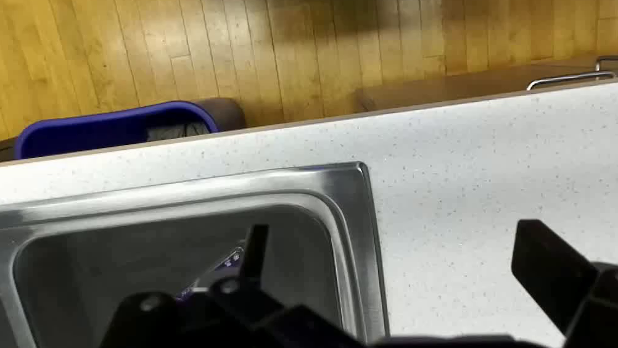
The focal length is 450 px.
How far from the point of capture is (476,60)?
4.213 ft

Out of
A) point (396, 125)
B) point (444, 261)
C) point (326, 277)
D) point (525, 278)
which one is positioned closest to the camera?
point (525, 278)

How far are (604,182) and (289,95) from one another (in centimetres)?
97.3

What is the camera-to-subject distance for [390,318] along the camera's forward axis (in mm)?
493

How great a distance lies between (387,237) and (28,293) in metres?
0.414

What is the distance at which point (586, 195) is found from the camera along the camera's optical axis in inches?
17.79

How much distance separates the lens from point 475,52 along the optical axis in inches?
50.33

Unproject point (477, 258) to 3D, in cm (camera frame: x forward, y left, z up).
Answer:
(47.3, -17.8, -9.0)

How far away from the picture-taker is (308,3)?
1.256 m

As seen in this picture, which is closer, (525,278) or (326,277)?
(525,278)

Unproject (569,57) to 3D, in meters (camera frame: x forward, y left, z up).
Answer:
(1.276, -0.731, 0.326)

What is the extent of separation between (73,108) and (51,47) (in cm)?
17.9

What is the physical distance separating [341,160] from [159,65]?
40.27 inches

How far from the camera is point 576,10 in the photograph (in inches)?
48.95

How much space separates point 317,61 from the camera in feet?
4.252

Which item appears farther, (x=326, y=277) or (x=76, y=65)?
(x=76, y=65)

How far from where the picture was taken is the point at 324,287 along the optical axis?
0.576 meters

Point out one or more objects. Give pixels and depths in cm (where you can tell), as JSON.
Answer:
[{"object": "sink", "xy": [351, 186], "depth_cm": 45.3}, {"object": "packet", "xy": [229, 263]}]
